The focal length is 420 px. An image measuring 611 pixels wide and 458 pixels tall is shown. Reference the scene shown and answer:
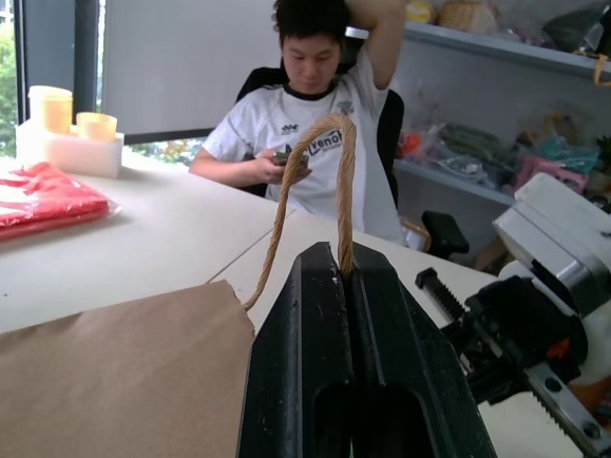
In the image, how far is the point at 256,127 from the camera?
1.060 m

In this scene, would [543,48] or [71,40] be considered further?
[543,48]

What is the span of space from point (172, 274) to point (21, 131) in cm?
36.0

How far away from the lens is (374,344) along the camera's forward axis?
0.061 meters

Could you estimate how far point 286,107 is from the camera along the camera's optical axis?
41.39 inches

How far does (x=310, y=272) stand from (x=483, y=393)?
15.5cm

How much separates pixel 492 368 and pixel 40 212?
465 millimetres

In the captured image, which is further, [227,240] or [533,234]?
[227,240]

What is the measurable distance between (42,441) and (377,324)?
0.766 feet

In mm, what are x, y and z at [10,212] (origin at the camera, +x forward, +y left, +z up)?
(428, 314, 18)

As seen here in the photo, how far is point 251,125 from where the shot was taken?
3.486 ft

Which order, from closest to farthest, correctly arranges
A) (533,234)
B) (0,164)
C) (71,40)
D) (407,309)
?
(407,309) → (533,234) → (0,164) → (71,40)

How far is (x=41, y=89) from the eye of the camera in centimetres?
60.1

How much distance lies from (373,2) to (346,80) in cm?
18.1

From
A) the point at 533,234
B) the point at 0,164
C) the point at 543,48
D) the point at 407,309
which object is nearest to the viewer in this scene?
the point at 407,309

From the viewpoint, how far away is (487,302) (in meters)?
0.198

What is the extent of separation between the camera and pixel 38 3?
85.1 cm

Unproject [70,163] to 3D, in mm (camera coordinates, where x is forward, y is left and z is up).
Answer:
(614, 356, 100)

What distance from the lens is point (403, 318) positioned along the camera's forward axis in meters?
0.067

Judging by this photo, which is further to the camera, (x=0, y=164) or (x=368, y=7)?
(x=368, y=7)

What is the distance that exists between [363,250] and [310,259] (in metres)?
0.011

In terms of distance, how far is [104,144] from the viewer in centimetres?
63.3

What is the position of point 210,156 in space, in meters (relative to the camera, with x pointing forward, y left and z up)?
(1.052, 0.241, 0.185)
